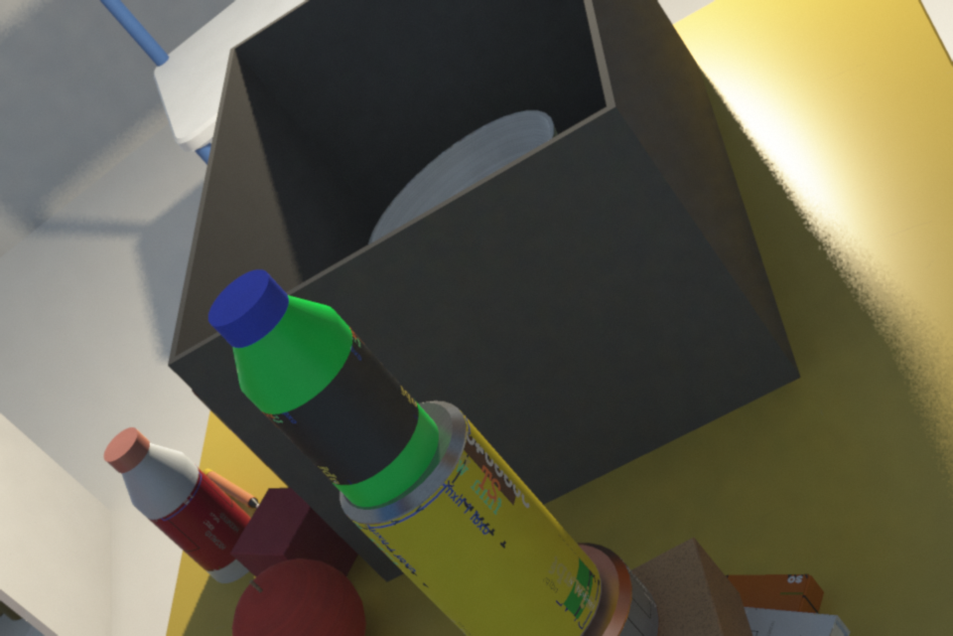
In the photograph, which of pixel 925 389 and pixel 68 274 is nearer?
pixel 925 389

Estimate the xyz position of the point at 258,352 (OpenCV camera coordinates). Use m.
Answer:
(-0.085, 0.013, 0.602)

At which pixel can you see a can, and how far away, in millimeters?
(482, 542), 653 millimeters

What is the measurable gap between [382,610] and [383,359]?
0.188 metres

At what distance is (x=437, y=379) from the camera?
90.2 centimetres

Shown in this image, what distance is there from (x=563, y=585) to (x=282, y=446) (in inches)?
11.57

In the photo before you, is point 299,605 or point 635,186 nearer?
point 635,186

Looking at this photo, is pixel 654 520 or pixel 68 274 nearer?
pixel 654 520

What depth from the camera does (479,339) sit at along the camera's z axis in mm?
886

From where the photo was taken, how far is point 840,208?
1.001 m

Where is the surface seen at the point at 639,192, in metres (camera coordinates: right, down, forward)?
(0.088, -0.068, 0.830)

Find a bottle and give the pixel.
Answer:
(325,390)

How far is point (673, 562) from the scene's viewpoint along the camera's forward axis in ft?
2.457

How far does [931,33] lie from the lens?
1077 mm

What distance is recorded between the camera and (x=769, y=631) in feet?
2.468

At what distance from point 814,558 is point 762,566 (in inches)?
1.19

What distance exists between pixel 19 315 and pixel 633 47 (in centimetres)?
291.6

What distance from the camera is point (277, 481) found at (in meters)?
1.162

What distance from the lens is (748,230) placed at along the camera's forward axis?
1023 millimetres
